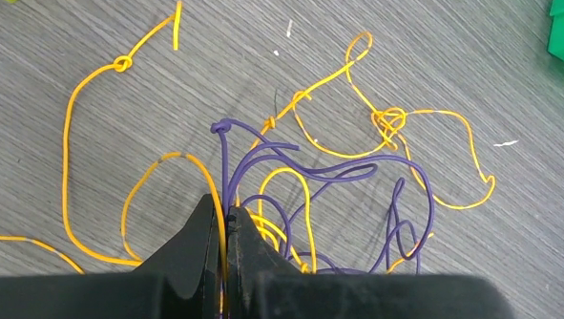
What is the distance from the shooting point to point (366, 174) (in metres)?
0.259

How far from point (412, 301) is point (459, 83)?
0.295 metres

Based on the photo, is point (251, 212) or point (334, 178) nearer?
point (251, 212)

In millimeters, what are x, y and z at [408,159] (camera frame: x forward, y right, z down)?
(277, 81, 0)

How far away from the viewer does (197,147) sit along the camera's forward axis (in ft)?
0.700

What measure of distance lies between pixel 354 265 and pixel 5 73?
0.701 feet

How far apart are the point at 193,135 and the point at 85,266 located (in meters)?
0.084

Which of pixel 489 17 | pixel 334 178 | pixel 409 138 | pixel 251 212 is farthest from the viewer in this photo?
pixel 489 17

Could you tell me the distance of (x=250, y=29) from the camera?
0.757ft

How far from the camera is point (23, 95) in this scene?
17.7 cm

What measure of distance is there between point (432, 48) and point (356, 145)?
9.2 centimetres

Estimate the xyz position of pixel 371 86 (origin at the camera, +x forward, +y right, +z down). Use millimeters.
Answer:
(266, 55, -46)

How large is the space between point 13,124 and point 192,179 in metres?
0.088

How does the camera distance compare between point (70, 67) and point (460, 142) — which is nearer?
point (70, 67)

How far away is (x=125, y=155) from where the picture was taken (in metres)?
0.197

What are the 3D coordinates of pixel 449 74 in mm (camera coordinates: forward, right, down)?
(296, 113, -58)

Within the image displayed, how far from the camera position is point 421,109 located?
284 millimetres

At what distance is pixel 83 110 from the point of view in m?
0.189

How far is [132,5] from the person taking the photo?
0.202m

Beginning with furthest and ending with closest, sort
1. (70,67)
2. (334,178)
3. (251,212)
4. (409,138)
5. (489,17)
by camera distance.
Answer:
(489,17) > (409,138) > (334,178) > (251,212) > (70,67)

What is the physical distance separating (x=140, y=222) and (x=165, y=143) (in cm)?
4.1

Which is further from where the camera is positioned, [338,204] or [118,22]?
[338,204]

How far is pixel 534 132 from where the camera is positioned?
0.333 metres
